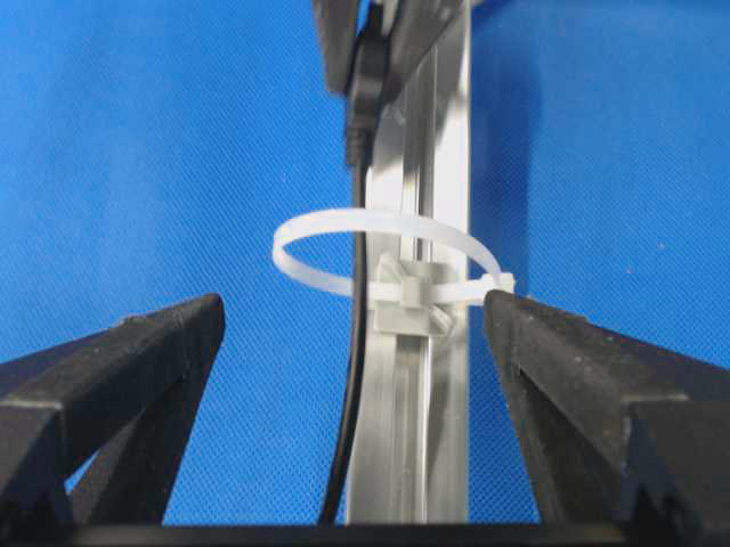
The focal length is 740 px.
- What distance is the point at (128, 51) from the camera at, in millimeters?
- About 250 millimeters.
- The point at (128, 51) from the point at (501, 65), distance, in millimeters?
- About 125 millimeters.
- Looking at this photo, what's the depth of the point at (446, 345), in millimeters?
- About 182 millimeters.
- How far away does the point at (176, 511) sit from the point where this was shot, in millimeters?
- About 196 millimeters.
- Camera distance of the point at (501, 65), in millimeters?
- About 244 millimeters.
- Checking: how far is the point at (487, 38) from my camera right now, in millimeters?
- About 248 millimeters.
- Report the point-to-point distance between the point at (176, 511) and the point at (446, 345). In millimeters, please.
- About 84 millimeters.
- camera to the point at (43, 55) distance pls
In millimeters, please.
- About 251 millimeters.
